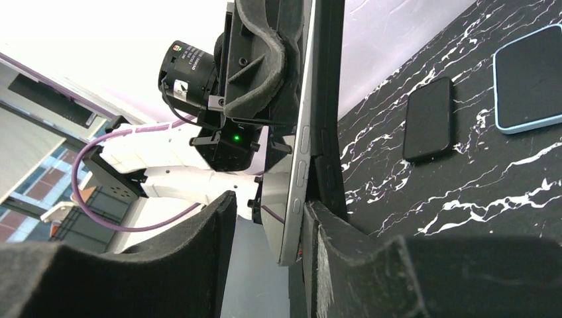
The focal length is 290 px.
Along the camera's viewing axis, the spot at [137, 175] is 47 centimetres out.
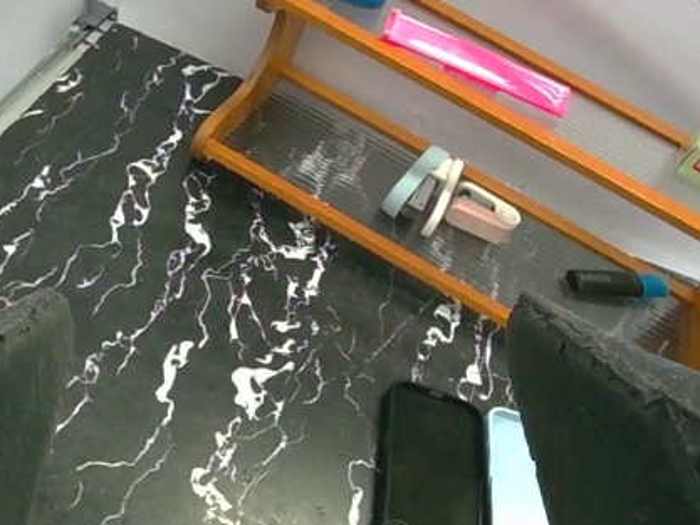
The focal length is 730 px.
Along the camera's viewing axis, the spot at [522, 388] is 14 centimetres out.
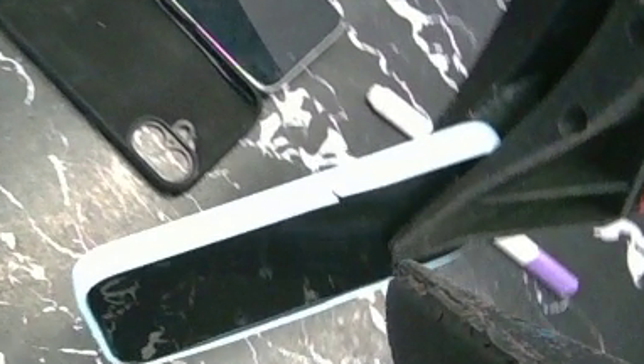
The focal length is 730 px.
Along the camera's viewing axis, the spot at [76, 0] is 37 centimetres out.
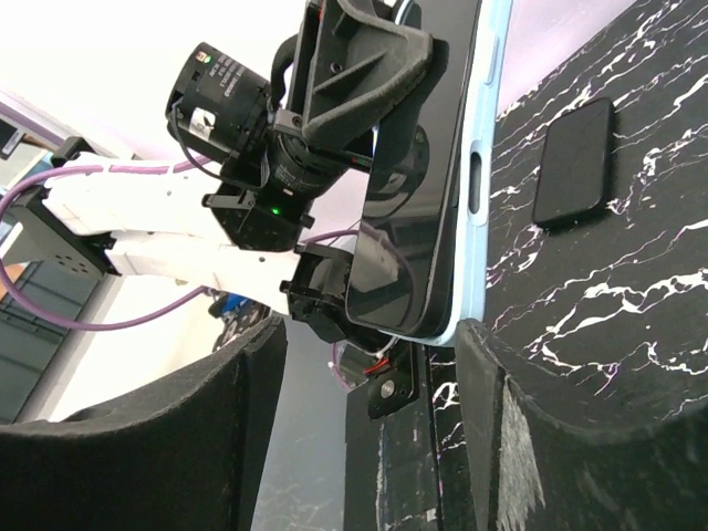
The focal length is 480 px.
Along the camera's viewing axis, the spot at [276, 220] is 38 centimetres out.
